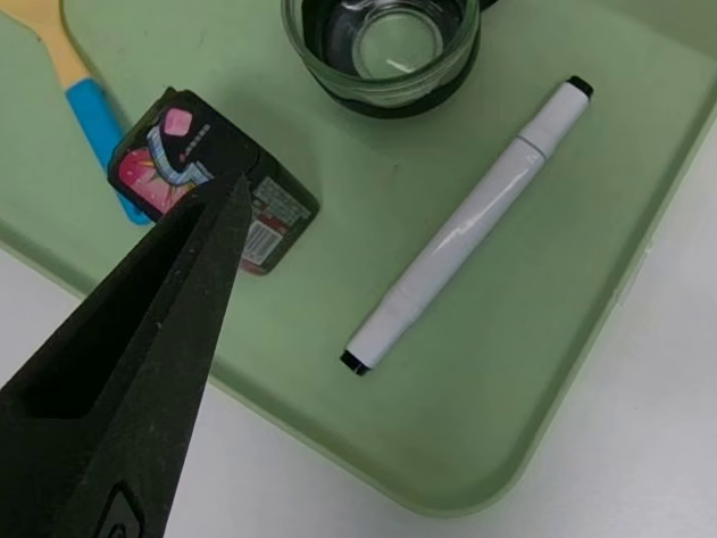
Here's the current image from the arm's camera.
Next: the spot at pixel 43,327 or the spot at pixel 518,349, which is closer to the camera?

The spot at pixel 518,349.

I'd like the distance from the camera to the spot at pixel 425,441. I need it in millimeters.

301 millimeters.

How far away does the spot at pixel 711,69 sit from the point where this was shot (millimeters)?

300 millimeters.

Distance of the spot at pixel 349,418 from the lens (millimeters)?

309 millimeters.

Give me the range from the camera to the spot at pixel 634,38. I need it in millimeters.

309 millimeters.

distance from camera to the spot at pixel 231,83 (millimeters)?

342 millimeters.

If you stretched a string from the spot at pixel 43,327 straight to the spot at pixel 711,69, how long would it be (millimeters)?

313 millimeters.

